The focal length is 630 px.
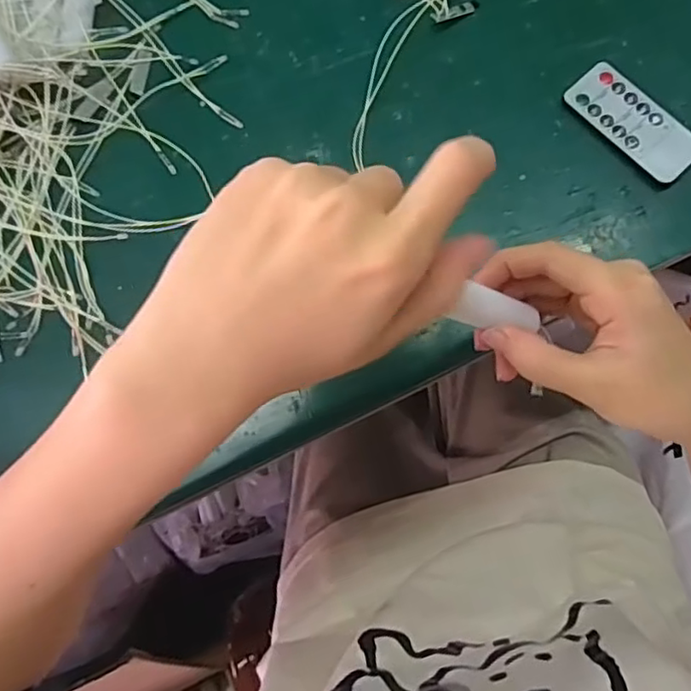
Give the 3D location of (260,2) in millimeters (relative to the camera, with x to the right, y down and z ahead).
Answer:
(-56, -232, 411)

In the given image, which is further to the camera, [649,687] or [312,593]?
[312,593]

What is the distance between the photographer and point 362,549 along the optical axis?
1.916 feet

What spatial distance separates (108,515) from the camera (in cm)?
23.0

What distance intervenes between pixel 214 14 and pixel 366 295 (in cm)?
30.7

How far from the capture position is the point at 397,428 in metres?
0.669

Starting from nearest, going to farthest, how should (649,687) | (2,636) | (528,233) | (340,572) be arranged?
(2,636)
(649,687)
(528,233)
(340,572)

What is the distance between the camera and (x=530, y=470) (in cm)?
57.5

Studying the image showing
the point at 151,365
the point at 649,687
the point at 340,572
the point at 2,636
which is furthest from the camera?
the point at 340,572

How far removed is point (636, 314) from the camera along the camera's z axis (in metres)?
0.248

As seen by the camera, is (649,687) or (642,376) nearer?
(642,376)

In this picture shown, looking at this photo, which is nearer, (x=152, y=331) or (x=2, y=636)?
(x=152, y=331)

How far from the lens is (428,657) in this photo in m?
0.412

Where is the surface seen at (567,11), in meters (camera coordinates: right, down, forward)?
(0.146, -0.219, 0.381)

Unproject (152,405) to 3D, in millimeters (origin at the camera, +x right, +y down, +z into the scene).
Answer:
(-59, 17, 207)

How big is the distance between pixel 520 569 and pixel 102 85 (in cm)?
46.0

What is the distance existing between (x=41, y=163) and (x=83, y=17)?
10.3 cm

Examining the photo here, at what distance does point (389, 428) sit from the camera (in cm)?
67.2

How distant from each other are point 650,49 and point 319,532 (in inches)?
19.10

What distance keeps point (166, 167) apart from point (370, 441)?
36.8 centimetres

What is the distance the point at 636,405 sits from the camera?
10.35 inches

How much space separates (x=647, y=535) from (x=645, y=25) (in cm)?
40.7

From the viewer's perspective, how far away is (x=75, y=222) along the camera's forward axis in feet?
1.290
